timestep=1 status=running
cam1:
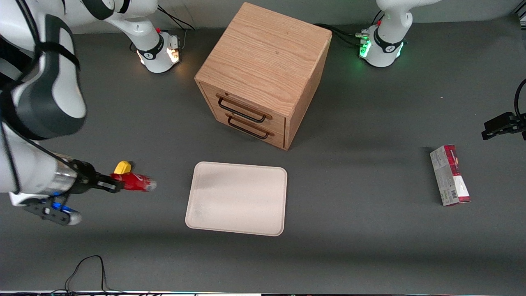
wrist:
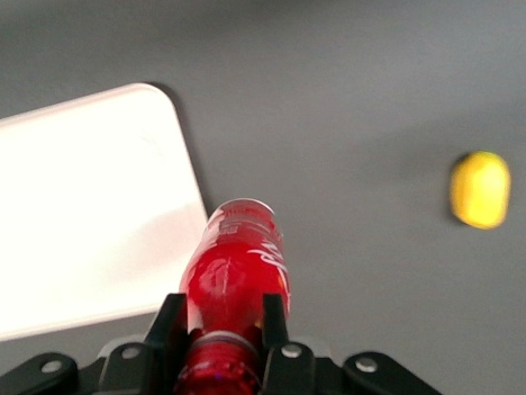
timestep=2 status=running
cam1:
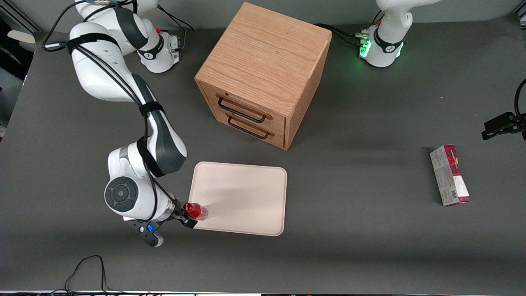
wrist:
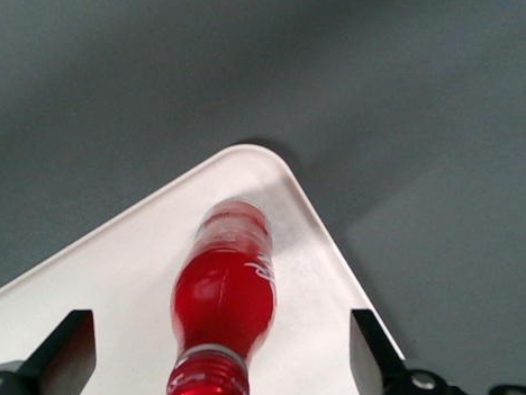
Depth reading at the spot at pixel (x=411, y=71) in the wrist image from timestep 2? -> Looks like 29.5 cm.
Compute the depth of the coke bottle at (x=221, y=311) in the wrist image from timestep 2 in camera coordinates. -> Close to 18.0 cm.
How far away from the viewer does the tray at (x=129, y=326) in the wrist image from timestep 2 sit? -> Somewhere near 32.8 cm.
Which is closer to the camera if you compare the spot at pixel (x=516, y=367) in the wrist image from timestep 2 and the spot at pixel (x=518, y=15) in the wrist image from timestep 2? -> The spot at pixel (x=518, y=15) in the wrist image from timestep 2, by the look of it.
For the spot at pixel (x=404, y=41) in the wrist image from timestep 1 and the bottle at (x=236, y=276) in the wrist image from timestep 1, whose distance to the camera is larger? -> Looks like the spot at pixel (x=404, y=41) in the wrist image from timestep 1.
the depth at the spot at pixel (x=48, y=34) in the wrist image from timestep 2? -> Its depth is about 28.0 cm.
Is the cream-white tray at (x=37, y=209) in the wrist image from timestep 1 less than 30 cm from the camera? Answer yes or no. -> No
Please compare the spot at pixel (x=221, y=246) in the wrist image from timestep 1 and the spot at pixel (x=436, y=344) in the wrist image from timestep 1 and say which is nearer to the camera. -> The spot at pixel (x=221, y=246) in the wrist image from timestep 1 is closest.
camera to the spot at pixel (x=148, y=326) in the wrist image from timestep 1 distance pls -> I'd say 55.5 cm.
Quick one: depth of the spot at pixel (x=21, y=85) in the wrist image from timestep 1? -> It's roughly 45.3 cm from the lens.
